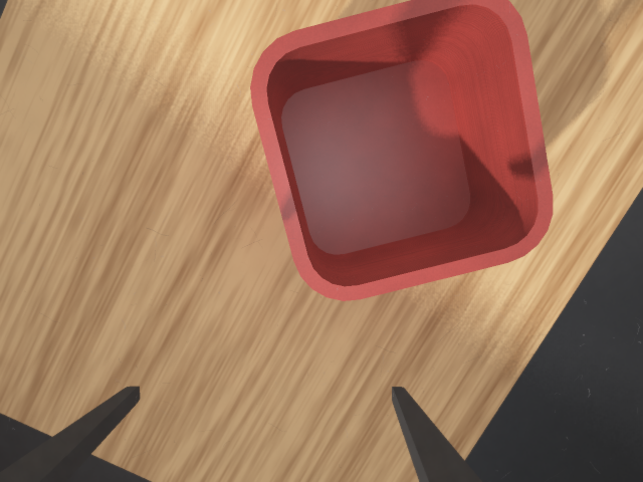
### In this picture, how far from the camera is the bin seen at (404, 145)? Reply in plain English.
The camera is 25.2cm from the bin seen at (404, 145).

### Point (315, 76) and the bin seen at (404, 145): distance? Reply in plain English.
About 7.0cm apart.

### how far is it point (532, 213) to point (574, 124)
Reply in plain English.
I'd say 11.3cm.

